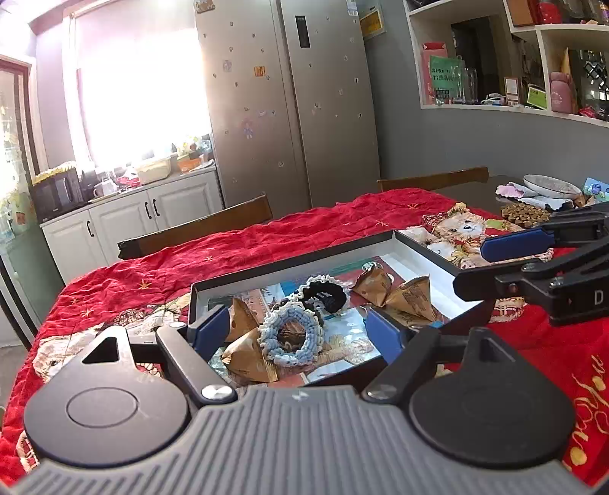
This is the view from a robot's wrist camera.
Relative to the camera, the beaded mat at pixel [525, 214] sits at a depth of 0.507 metres.
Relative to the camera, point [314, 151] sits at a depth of 1.441 metres.
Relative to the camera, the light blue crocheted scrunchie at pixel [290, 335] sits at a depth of 0.277 metres.
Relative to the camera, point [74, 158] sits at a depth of 1.564 metres.
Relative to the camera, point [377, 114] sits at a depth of 1.532 metres.
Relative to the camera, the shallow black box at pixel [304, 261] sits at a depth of 0.403 metres.
